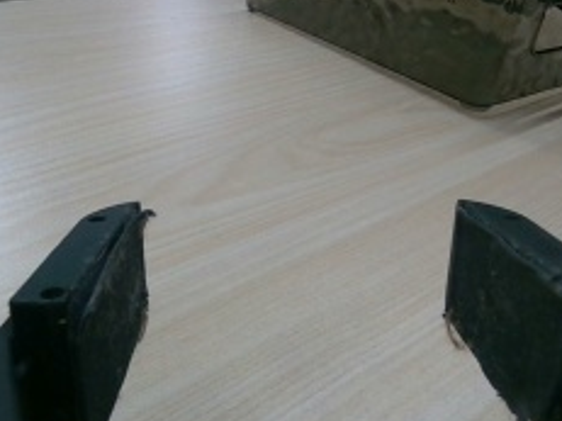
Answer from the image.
| distant one of the spot at pixel (47, 30), the spot at pixel (371, 220) | The spot at pixel (47, 30). |
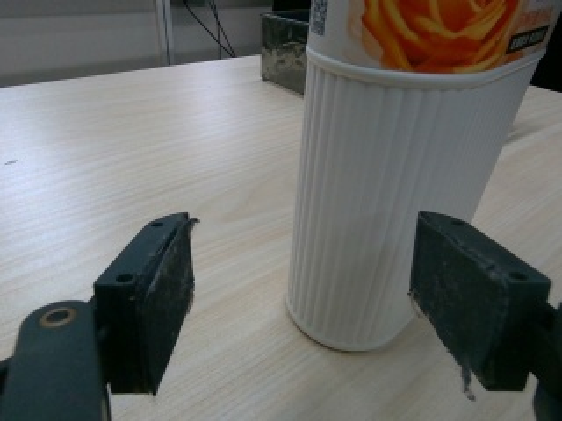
| distant one of the spot at pixel (185, 49), the spot at pixel (192, 335) | The spot at pixel (185, 49). |
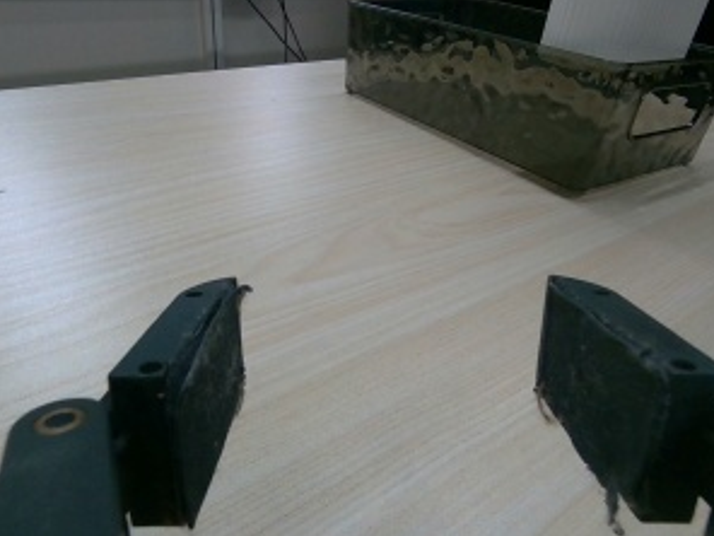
| distant one of the spot at pixel (25, 274), the spot at pixel (413, 187) | The spot at pixel (413, 187). |
